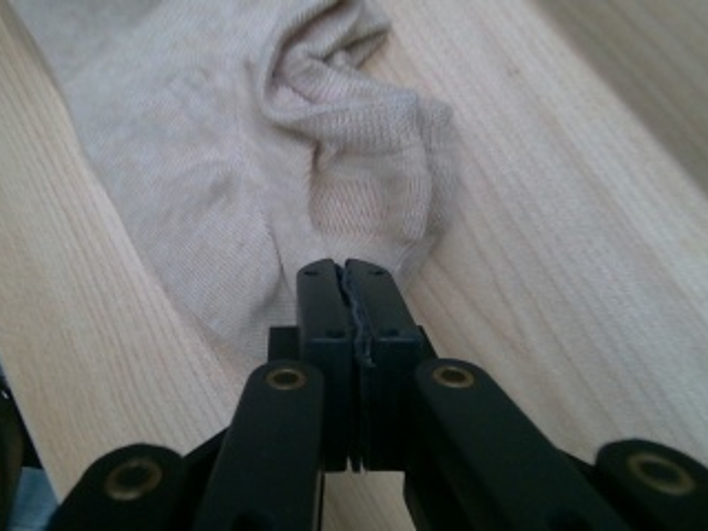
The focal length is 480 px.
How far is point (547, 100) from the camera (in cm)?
12.2
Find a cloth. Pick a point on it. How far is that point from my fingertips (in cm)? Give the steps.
Where the fingertips would meet: at (336, 293), depth ≈ 11.2 cm
Cloth: at (273, 164), depth ≈ 13.0 cm
Forward = object depth − fingertip depth = 13.0 − 11.2 = 1.8 cm
Right of the fingertips ≈ -1.5 cm
Down from the fingertips ≈ -3.4 cm
Straight-line distance = √(forward² + right² + down²) = √(1.8² + (-1.5)² + (-3.4)²) = 4.1 cm
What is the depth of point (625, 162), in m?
0.117
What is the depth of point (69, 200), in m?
0.138
